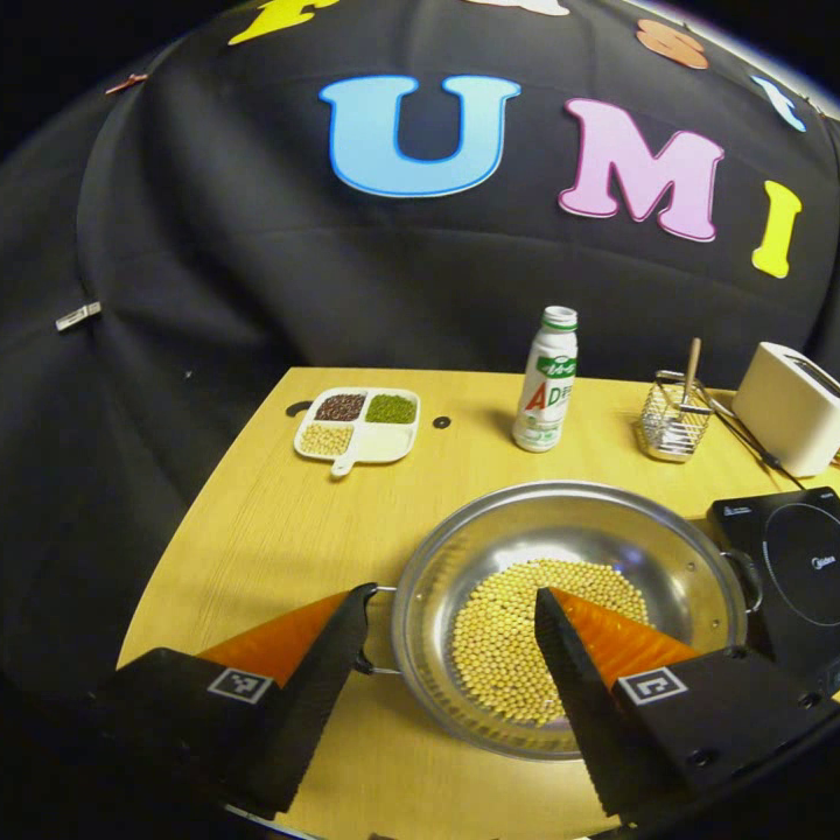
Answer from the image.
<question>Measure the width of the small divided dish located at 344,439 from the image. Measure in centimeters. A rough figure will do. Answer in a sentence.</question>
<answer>The real-world width of the small divided dish located at 344,439 is close to 16 cm.</answer>
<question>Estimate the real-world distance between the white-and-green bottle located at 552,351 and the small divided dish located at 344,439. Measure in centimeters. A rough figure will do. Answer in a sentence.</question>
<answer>The estimated distance from the small divided dish located at 344,439 to the white-and-green bottle located at 552,351 is 28 cm.</answer>
